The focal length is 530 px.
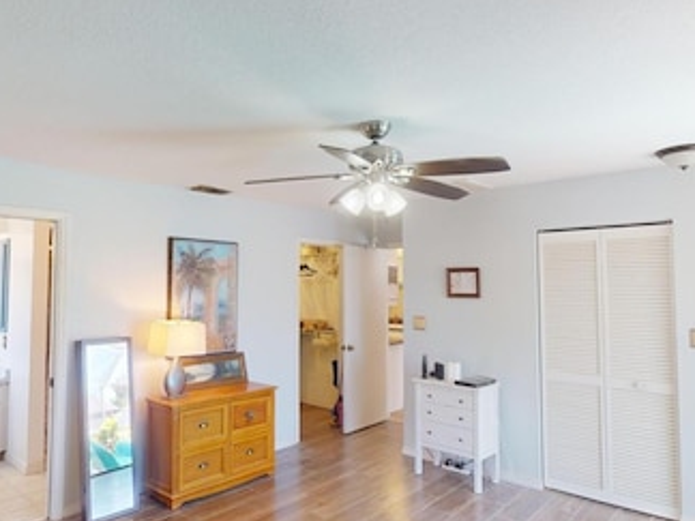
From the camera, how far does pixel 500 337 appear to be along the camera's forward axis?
14.0ft

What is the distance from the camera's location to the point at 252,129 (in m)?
2.60

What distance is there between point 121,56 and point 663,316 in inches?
140

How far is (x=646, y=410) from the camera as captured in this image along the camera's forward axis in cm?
369

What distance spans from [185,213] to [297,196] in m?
0.94

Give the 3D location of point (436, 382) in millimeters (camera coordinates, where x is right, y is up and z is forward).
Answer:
(689, -969, 4251)

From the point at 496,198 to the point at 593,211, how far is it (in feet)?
2.34

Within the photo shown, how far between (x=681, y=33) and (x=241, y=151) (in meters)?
2.08

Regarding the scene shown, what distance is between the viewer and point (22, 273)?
4225 mm

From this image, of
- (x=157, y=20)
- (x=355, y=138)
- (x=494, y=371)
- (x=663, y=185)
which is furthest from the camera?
(x=494, y=371)

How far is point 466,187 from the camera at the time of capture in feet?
13.8

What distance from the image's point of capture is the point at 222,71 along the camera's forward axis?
192 cm

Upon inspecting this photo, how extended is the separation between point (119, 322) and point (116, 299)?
17 cm

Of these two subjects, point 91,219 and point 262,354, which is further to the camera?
point 262,354

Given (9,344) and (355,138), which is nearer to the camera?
(355,138)

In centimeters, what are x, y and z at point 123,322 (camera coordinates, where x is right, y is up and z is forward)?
(-163, -45, 376)

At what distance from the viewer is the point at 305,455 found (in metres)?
4.69

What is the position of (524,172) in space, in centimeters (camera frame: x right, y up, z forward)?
(119, 60, 368)

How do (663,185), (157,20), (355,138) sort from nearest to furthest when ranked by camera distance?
(157,20) < (355,138) < (663,185)

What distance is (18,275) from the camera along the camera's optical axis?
428 cm

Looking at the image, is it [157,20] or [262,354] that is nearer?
[157,20]

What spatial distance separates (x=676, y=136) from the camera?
2.84 metres

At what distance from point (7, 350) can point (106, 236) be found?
1.74m
